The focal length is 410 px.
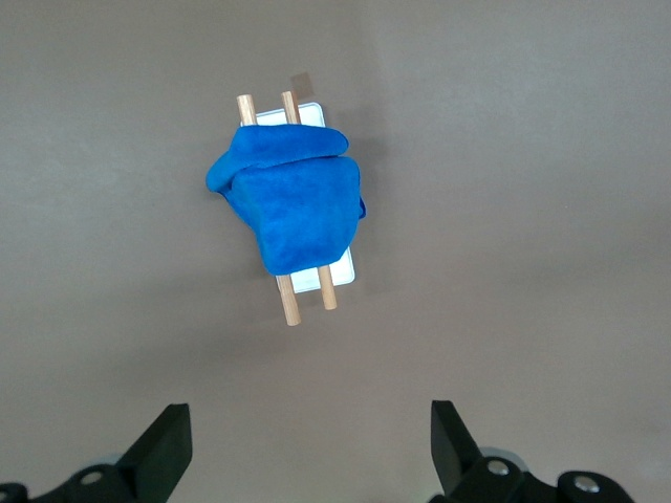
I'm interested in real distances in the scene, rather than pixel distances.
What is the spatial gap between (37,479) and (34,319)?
0.847ft

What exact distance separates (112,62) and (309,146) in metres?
0.309

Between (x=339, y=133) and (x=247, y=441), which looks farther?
(x=247, y=441)

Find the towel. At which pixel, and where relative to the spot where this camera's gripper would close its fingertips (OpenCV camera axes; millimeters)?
(298,204), offset (-31, -115, 253)

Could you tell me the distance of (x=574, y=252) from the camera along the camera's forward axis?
0.556 meters

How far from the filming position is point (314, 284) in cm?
55.4

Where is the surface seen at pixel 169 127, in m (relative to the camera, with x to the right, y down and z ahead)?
(-0.221, -0.168, 0.526)

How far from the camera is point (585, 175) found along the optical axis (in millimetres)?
538

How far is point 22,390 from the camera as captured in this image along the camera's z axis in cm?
59.3

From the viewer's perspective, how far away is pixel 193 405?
23.54 inches

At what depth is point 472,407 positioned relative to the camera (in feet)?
1.968

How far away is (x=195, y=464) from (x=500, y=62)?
0.714 m

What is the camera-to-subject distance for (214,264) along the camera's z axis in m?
0.560

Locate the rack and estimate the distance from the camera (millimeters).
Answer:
(326,283), 466 millimeters

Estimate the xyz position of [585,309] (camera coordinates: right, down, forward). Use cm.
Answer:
(35.0, 7.6, 57.2)

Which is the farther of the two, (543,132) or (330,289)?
(543,132)

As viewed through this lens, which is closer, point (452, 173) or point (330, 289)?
point (330, 289)

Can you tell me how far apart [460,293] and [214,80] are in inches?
17.08

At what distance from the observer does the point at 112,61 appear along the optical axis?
51.1cm
